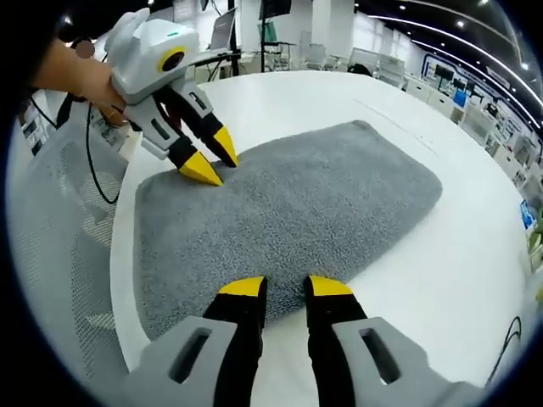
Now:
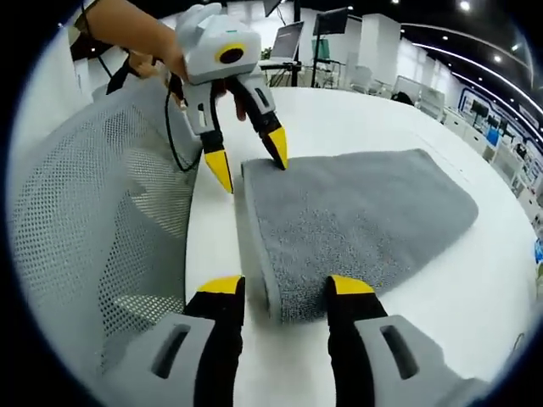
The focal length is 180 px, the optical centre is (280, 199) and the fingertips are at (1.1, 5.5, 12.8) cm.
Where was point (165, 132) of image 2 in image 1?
[89, 168]
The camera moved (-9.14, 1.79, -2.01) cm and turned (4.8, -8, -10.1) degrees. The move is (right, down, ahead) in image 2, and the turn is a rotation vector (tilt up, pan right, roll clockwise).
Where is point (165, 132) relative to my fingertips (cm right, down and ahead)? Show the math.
In image 1: (89, 168)
Lens distortion: too large to triangulate
Depth by eye ≈ 22.5 cm
Right of the camera ≈ -17.9 cm
Down from the camera ≈ -10.4 cm
From the fingertips = (right, down, depth) − fingertips = (-17.9, -10.4, 22.5) − (1.1, 5.5, 12.8) = (-19.0, -15.9, 9.7) cm
Between the fingers? no
